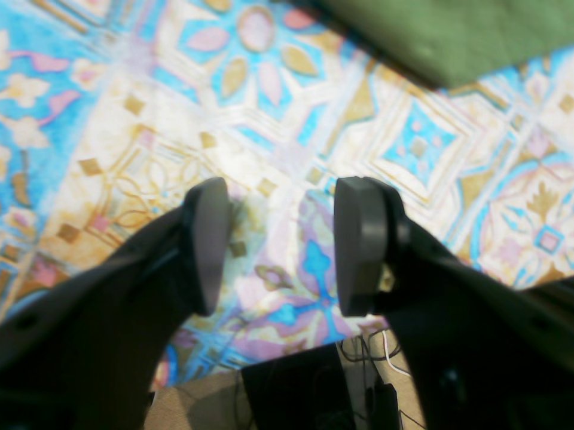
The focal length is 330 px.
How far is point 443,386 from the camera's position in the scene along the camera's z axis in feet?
0.243

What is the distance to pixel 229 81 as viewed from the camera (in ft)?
0.468

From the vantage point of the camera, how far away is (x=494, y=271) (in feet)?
0.561

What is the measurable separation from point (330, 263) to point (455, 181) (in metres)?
0.075

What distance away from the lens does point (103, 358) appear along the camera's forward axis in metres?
0.066

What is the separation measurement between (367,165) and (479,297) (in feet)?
0.330

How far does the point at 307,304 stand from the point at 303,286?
0.033 feet

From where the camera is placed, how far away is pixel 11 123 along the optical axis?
0.456 ft

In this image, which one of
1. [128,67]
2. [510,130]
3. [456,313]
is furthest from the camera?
[510,130]

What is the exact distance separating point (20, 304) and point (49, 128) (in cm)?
8.6

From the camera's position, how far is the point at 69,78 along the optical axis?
13.7 centimetres

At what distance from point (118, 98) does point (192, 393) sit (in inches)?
42.87

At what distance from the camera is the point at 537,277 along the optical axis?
17.4 cm

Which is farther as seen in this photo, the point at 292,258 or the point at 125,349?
the point at 292,258

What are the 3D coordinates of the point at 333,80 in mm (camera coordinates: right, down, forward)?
(21, -61, 147)

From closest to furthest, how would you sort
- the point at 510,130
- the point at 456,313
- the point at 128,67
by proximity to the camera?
the point at 456,313
the point at 128,67
the point at 510,130

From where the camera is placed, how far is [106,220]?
0.491ft

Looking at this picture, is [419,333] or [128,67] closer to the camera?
[419,333]

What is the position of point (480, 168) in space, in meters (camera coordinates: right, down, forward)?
(0.097, -0.023, 0.160)

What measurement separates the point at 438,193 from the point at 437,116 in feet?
0.123

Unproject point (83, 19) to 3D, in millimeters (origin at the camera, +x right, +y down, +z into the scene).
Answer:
(-83, -80, 133)

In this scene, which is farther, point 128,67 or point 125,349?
point 128,67

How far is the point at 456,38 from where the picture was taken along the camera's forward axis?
0.451 ft
